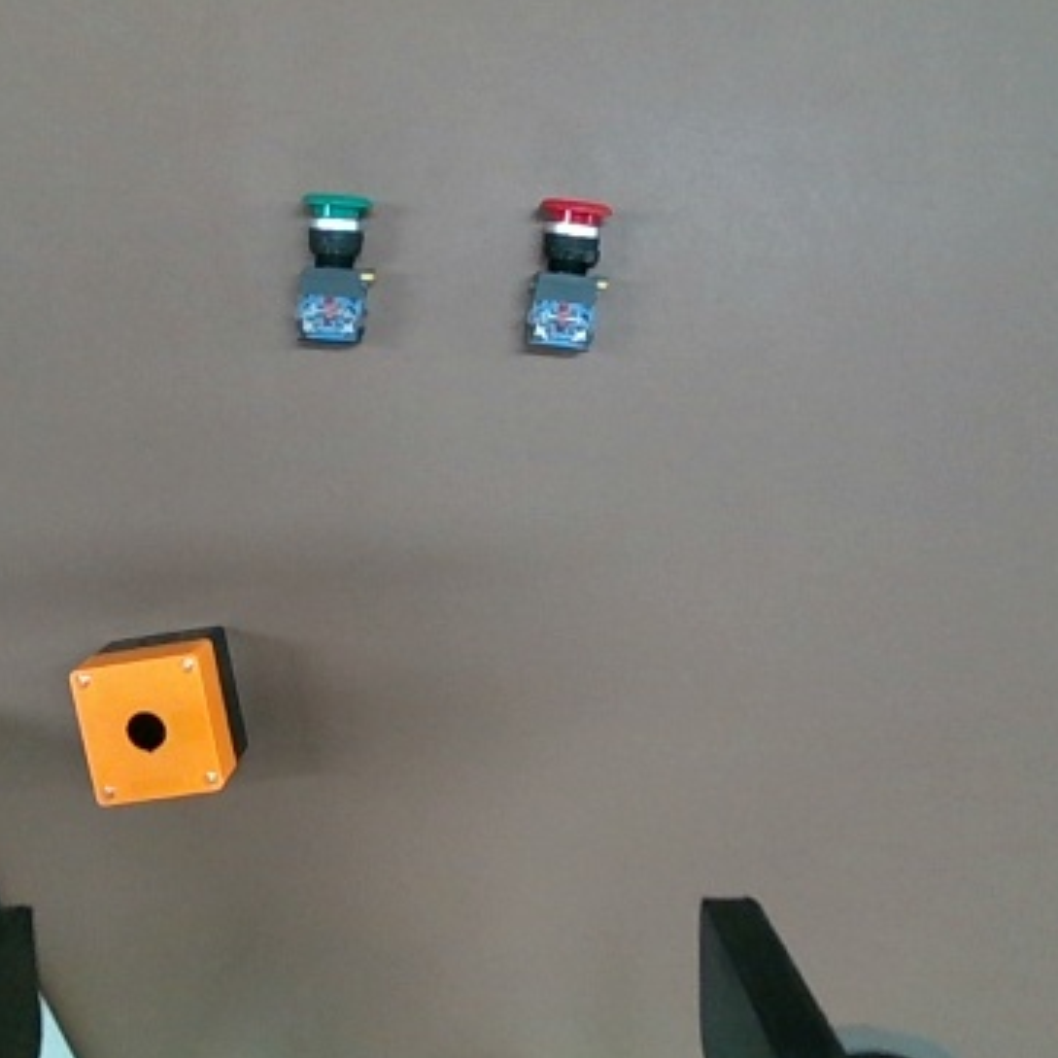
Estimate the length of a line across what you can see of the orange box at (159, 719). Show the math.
Real size ≈ 8.8 cm
Opposite edges: (144, 639), (174, 797)
Size in the image = √((174 - 144)² + (797 - 639)²) = 161 px
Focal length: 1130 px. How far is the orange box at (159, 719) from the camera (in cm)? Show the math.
Distance from the camera = focal length · real size / size in the image = 1130 · 8.8 / 161 = 61.8 cm
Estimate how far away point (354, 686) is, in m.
0.664
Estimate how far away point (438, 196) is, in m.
0.617
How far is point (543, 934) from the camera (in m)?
0.682
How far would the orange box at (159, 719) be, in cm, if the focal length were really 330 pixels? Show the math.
Distance from the camera = focal length · real size / size in the image = 330 · 8.8 / 161 = 18.0 cm
